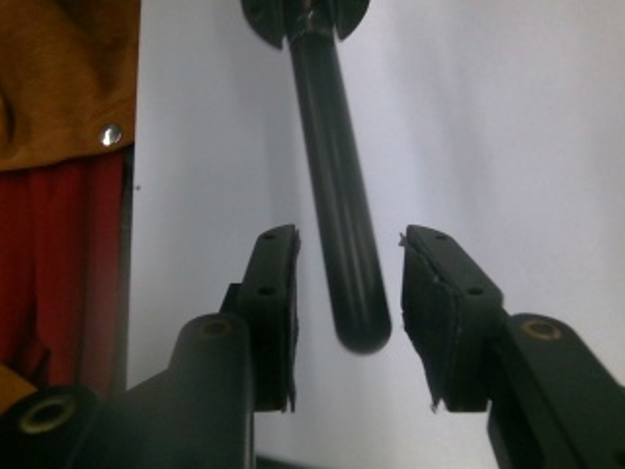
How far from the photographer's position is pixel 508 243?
0.18m

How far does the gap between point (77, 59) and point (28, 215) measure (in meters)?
0.10

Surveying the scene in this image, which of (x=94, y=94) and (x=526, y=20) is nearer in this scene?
(x=526, y=20)

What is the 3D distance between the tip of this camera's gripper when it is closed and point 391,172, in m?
0.08

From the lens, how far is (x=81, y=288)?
0.24 meters

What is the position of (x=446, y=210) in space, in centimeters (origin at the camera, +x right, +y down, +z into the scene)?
(5.7, -1.0, 18.1)

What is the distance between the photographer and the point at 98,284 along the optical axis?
0.25m

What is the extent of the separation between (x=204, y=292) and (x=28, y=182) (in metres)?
0.14

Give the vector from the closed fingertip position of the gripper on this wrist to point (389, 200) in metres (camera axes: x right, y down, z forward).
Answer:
(0.024, -0.021, 0.071)

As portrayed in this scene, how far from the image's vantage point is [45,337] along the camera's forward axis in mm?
235

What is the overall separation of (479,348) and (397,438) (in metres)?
0.12

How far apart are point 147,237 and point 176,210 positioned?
0.060ft

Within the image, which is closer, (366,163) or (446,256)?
(446,256)

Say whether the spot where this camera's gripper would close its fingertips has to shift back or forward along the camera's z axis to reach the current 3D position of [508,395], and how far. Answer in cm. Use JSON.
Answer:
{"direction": "back", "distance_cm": 4.9}

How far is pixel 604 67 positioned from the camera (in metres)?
0.18

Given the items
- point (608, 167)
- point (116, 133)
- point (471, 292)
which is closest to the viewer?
point (471, 292)

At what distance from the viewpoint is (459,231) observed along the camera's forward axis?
179 mm

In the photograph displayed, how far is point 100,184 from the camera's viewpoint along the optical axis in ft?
0.84

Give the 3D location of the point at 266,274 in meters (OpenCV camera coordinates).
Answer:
(-0.009, 0.008, 0.083)

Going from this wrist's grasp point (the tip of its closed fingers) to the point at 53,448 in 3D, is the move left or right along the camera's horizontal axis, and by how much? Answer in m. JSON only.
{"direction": "left", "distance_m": 0.040}

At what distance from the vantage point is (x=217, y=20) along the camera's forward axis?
0.20 m

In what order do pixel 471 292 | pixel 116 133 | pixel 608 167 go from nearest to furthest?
pixel 471 292 → pixel 608 167 → pixel 116 133

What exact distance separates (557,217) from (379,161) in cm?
7.7

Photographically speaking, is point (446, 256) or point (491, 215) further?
point (491, 215)

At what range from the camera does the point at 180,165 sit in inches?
7.61

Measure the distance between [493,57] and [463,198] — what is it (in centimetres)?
6.4

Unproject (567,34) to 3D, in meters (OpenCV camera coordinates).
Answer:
(0.110, -0.086, 0.181)
